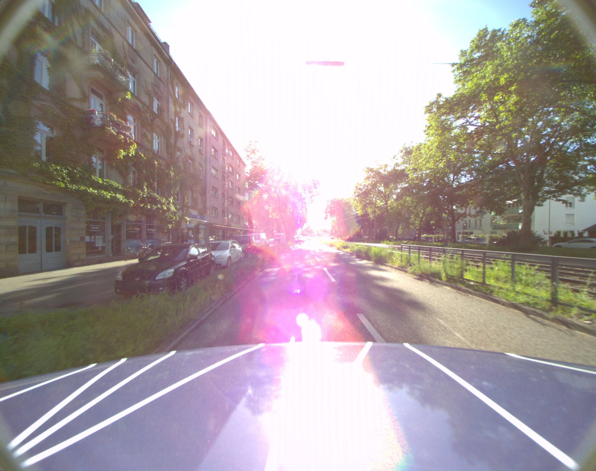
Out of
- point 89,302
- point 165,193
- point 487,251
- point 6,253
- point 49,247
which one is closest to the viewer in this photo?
point 89,302

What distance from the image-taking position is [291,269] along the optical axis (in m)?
10.6

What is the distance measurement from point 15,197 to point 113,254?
243 inches

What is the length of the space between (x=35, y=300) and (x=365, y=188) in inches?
1933

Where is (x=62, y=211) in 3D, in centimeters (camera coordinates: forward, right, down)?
(1093, -1238, -136)

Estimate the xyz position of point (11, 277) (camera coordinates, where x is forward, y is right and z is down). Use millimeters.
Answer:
(8608, -11850, 1631)

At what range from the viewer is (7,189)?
28.1 feet

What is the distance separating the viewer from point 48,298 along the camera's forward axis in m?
6.40

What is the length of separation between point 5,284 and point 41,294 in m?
2.94

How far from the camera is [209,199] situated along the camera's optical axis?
27.8 meters

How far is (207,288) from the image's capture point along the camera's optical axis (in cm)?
556

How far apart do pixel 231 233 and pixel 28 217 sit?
2839cm

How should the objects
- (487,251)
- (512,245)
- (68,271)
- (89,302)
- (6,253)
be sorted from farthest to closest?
(487,251) → (512,245) → (68,271) → (6,253) → (89,302)

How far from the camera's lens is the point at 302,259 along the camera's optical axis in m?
16.3

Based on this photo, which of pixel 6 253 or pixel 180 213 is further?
pixel 180 213

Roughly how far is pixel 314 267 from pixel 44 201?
531 inches

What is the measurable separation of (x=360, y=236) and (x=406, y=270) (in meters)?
73.2

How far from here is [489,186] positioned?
2854 centimetres

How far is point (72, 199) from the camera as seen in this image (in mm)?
11043

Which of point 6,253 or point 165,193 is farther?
point 165,193

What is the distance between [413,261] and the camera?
843 centimetres

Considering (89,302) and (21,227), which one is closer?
(89,302)

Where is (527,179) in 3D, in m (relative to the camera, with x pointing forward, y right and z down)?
(18.63, 20.33, -5.15)
